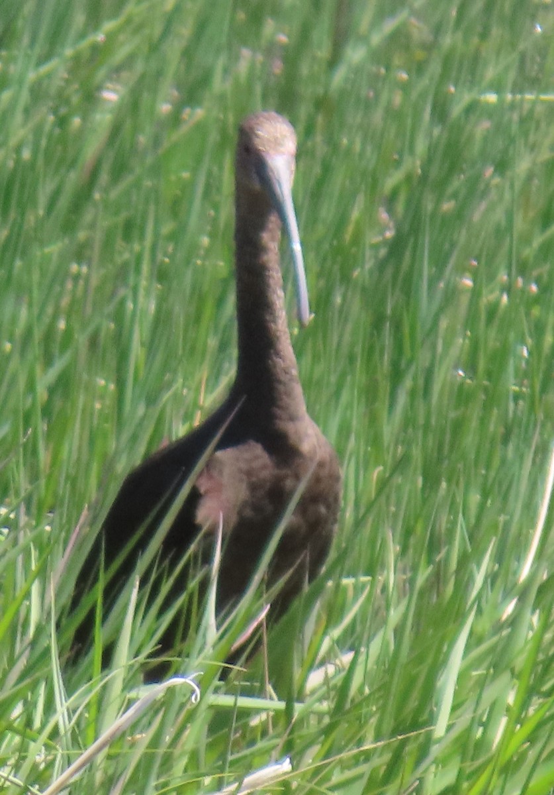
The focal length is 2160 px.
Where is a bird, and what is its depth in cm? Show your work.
Position in the image: (246, 417)
Edges: (167, 652), (290, 123)
Size in pixels = √((290 − 167)² + (652 − 123)²) = 543 px
Real size ≈ 35.0 cm
Depth = focal length × real size / size in pixels = 2160 × 35.0 / 543 = 139.2 cm
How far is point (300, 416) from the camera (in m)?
1.388
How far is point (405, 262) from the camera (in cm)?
150.0
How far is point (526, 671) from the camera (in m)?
1.095
